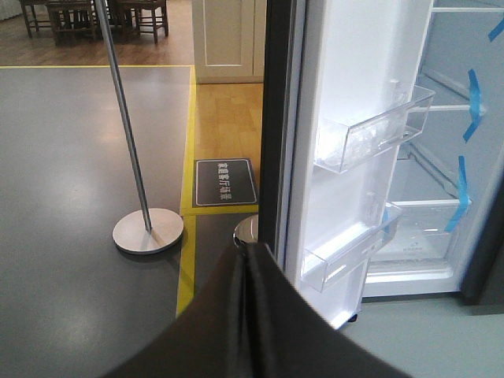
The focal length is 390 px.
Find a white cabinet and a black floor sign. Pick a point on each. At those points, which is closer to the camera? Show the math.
White cabinet: pixel (228, 39), depth ~ 324.8 cm
Black floor sign: pixel (225, 183), depth ~ 195.6 cm
Depths: 195.6 < 324.8
Closer to the camera: black floor sign
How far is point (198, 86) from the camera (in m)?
3.287
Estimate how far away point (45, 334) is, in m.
1.212
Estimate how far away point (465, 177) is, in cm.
118.9
